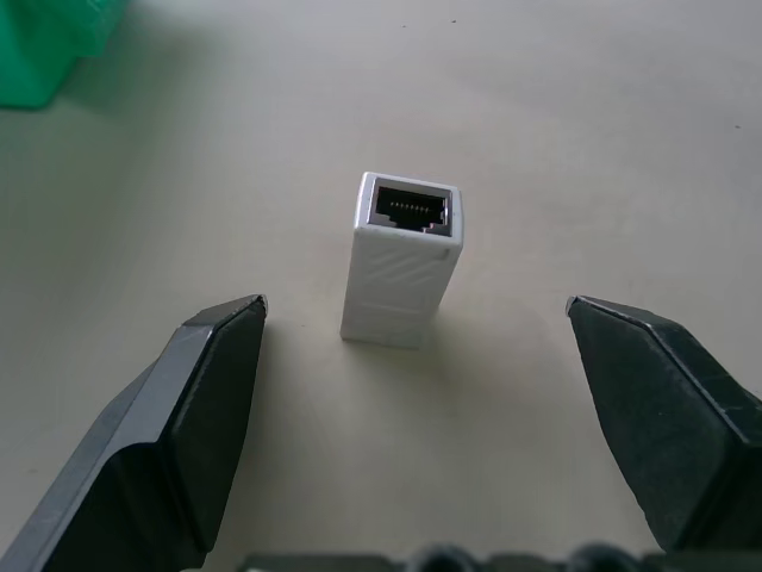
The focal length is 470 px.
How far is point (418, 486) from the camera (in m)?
0.09
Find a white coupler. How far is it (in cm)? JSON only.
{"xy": [404, 255], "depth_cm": 8.7}
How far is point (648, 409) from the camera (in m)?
0.07
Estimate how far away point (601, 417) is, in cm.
8.8
